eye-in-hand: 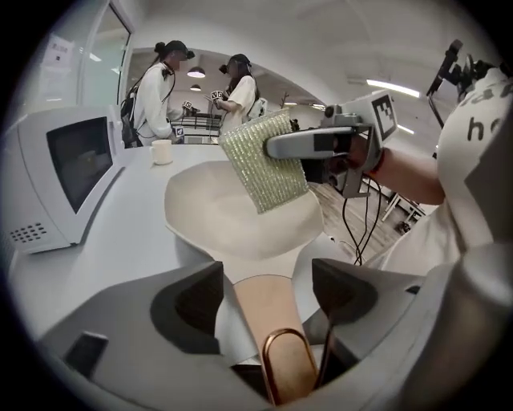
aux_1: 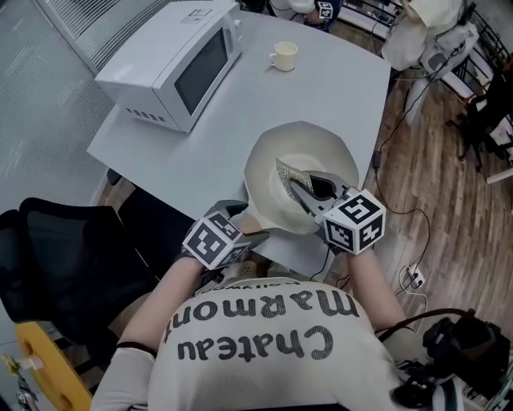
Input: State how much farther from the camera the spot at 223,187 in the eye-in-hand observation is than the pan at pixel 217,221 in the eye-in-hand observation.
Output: ~6.1cm
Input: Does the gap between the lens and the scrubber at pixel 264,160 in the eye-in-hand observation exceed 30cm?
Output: no
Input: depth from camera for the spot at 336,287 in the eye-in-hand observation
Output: ~6.3cm
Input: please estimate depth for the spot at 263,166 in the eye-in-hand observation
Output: ~13.6cm
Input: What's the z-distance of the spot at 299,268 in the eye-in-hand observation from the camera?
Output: ~22.0cm
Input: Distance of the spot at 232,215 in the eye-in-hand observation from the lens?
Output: ~29.2cm
